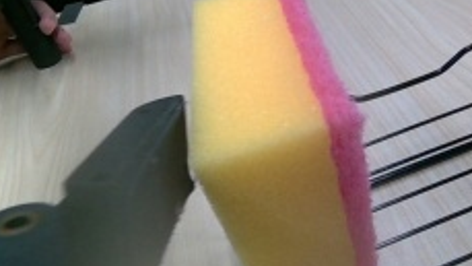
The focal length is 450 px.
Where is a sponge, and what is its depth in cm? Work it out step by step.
Position in the image: (277, 120)
Edge pixels: (196, 175), (364, 155)
Apparent size = √((364 − 196)² + (175 − 155)²) = 169 px
Real size ≈ 2.5 cm
Distance from the camera = focal length × real size / apparent size = 450 × 2.5 / 169 = 6.7 cm
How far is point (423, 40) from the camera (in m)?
0.338
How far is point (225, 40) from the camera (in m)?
0.087
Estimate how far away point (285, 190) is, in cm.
6.7
